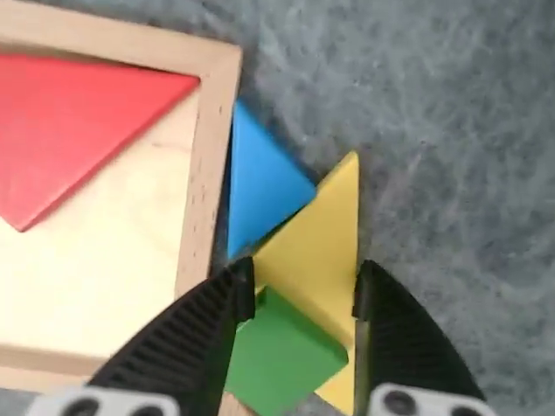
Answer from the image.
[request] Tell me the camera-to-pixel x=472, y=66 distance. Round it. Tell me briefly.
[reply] Depth: 0.11 m.
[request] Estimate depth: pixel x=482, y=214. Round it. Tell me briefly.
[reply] That's 0.13 m.
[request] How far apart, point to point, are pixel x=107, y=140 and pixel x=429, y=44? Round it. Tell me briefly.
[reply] I'd say 0.09 m.
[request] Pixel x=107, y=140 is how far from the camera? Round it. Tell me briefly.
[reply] Its depth is about 0.11 m.
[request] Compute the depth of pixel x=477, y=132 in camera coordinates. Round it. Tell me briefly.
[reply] It's roughly 0.12 m from the lens.
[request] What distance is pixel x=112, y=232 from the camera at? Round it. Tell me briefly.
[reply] Close to 0.12 m.
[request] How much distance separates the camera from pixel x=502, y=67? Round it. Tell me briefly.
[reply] That's 0.11 m.
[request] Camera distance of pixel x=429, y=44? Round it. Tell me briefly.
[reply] Its depth is about 0.11 m.
